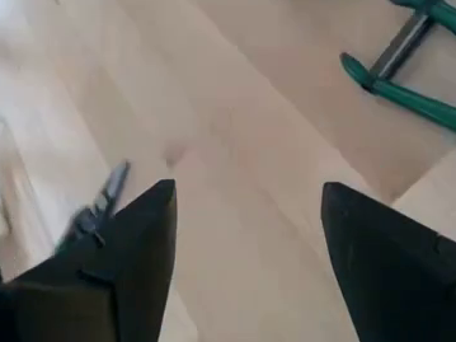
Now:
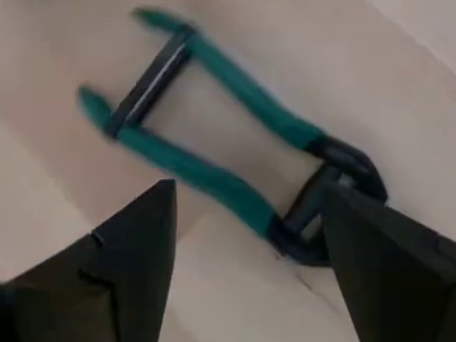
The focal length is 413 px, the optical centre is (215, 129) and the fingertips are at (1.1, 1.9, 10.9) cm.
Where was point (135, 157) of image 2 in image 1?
[388, 105]
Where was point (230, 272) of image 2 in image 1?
out of view
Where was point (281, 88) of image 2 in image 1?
out of view
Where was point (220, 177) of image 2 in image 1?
out of view
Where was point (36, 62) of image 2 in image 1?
[304, 42]
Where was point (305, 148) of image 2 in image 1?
out of view
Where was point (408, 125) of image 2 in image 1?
out of view
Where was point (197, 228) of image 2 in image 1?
[445, 160]
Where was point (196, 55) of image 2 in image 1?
[438, 21]
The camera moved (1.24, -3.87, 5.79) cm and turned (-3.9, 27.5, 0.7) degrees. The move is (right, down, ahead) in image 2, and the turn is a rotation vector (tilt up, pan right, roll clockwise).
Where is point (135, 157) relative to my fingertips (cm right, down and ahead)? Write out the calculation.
Same point in image 1: (388, 105)
Lens distortion: small
With the camera's turn undone = (388, 105) rotated by (3.9, -27.5, -0.7) degrees = (180, 78)
Shift in y = 78 − 157 = -79 px
Pixels from centre = 78 − 129 = -51 px
Depth = (focal length × move down − pixels from centre × move ahead) ÷ shift = (413 × (-3.87) − (-51) × 5.79) ÷ (-79) = (-1598.31 − (-295.29)) ÷ (-79) = -1303.02 ÷ (-79) = 16.5 cm
Right of the camera = (x − centre x) × depth ÷ focal length = (135 − 215) × 16.5 ÷ 413 = -3.2 cm
Down from the camera = (y − centre y) × depth ÷ focal length = (157 − 129) × 16.5 ÷ 413 = 1.1 cm
Offset = (right, down, depth) − fingertips = (-3.2, 1.1, 16.5) − (1.1, 1.9, 10.9) = (-4.3, -0.8, 5.6) cm
Would closing now pinch that exact spot? no
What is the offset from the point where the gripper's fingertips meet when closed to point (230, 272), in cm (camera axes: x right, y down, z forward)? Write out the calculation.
Same point in image 1: out of view, so can't triangulate
Estimated depth ≈ 15.9 cm
Right of the camera = (x − centre x) × depth ÷ focal length = (230 − 215) × 15.9 ÷ 413 = 0.6 cm
Down from the camera = (y − centre y) × depth ÷ focal length = (272 − 129) × 15.9 ÷ 413 = 5.5 cm
Offset = (right, down, depth) − fingertips = (0.6, 5.5, 15.9) − (1.1, 1.9, 10.9) = (-0.5, 3.6, 5.0) cm
Would closing now pinch that exact spot? no
